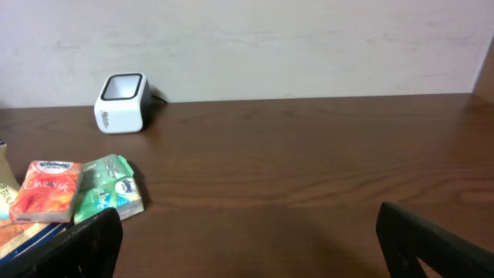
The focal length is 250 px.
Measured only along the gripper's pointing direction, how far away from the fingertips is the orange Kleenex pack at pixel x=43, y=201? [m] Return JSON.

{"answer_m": 0.135}

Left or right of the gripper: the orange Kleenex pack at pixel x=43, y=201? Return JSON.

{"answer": "left"}

